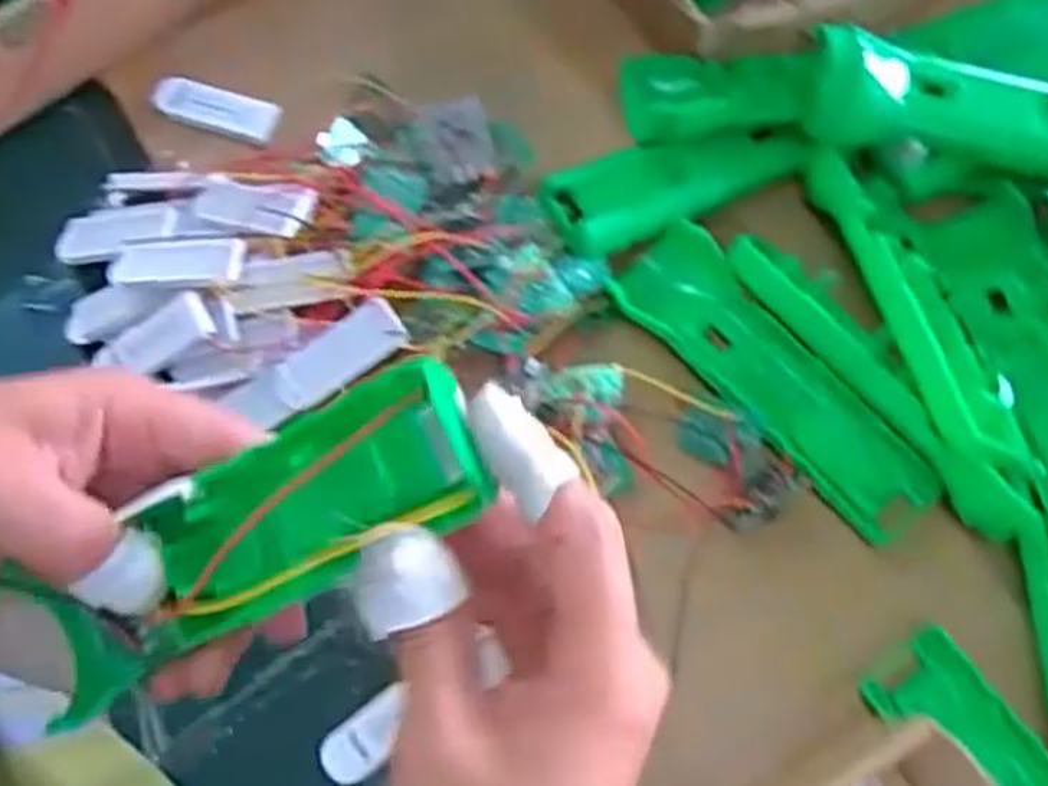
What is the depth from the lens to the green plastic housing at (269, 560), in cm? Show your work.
Edges: (65, 632), (467, 425)
Actual span parallel to the image plane ≈ 11.9 cm
Span in pixels = sqrt((467 - 65)^2 + (632 - 425)^2) = 452 px
Focal length ≈ 1050 px
Depth = focal length * actual span / span in pixels = 1050 * 11.9 / 452 = 27.6 cm
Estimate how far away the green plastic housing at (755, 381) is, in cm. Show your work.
Edges: (643, 251), (889, 509)
Actual span parallel to the image plane ≈ 15.3 cm
Span in pixels = sqrt((889 - 643)^2 + (509 - 251)^2) = 356 px
Depth = focal length * actual span / span in pixels = 1050 * 15.3 / 356 = 45.1 cm
